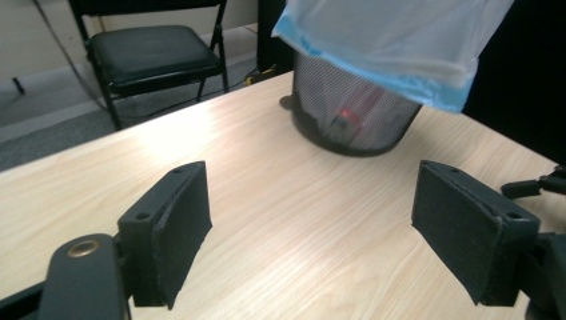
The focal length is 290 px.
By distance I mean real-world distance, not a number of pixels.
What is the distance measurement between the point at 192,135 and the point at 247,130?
79 millimetres

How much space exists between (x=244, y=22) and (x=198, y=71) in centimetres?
89.9

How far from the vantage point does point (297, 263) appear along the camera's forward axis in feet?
0.982

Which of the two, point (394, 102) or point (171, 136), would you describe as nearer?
point (394, 102)

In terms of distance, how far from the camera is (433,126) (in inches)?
19.67

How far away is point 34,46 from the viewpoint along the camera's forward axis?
3.676 feet

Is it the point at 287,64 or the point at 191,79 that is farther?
the point at 287,64

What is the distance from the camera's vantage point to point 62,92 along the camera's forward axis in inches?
58.84

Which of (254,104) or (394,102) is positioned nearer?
(394,102)

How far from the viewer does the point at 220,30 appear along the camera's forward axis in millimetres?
1082

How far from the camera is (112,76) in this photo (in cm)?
92.9

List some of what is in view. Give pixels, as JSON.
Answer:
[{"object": "wire-mesh waste bin", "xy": [350, 114]}]

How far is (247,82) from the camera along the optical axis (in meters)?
1.753

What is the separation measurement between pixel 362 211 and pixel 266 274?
0.142m

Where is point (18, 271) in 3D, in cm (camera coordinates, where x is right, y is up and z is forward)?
(-24.2, -10.2, 26.3)

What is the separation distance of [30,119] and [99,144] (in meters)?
1.336

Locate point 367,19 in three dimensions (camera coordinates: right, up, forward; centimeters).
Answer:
(8.0, 13.3, 27.2)

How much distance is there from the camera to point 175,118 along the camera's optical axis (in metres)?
0.436
